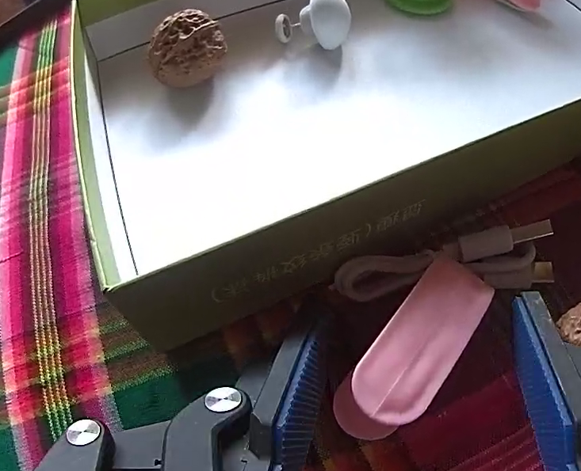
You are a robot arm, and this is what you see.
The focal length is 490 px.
Query: From the camera, how far is point [112, 140], in cm?
Result: about 17.4 cm
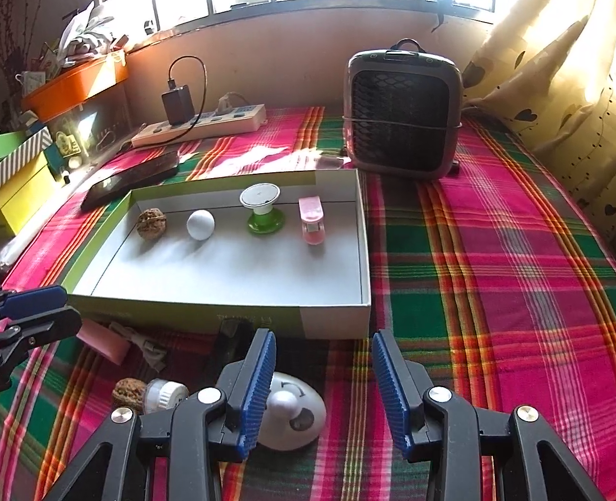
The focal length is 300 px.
Query: From the camera, how far is point [142, 45], in cm?
Result: about 50.7 cm
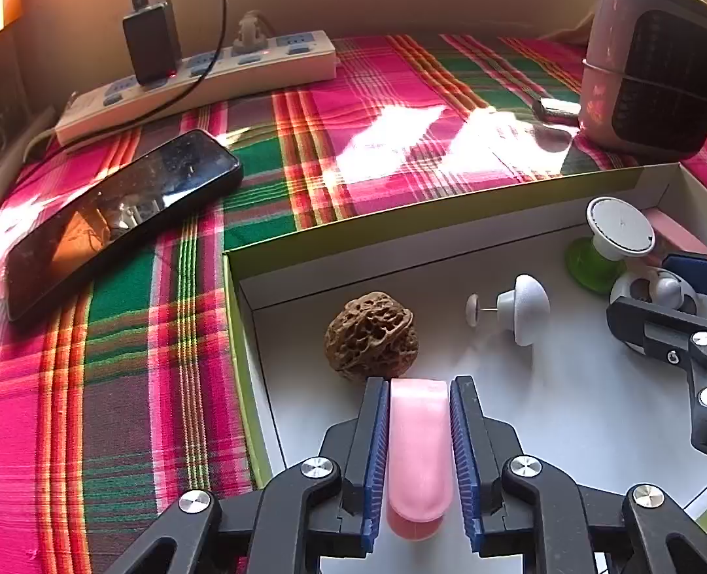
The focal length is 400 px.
Query: From the camera, how far is point [594, 301], in cm?
Result: about 15.5 cm
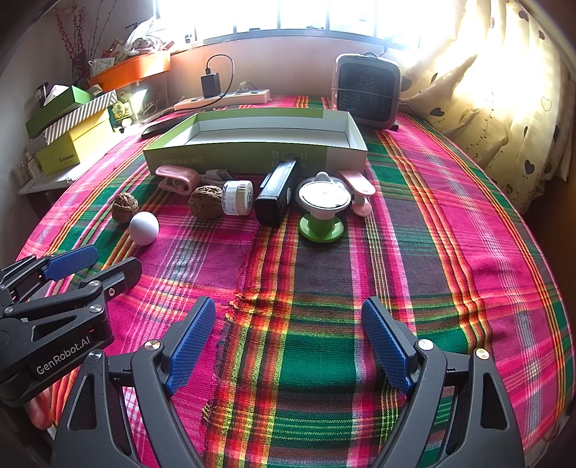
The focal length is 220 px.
Query: From the camera, how far is point [251, 270], in cm?
Result: about 13.9 cm
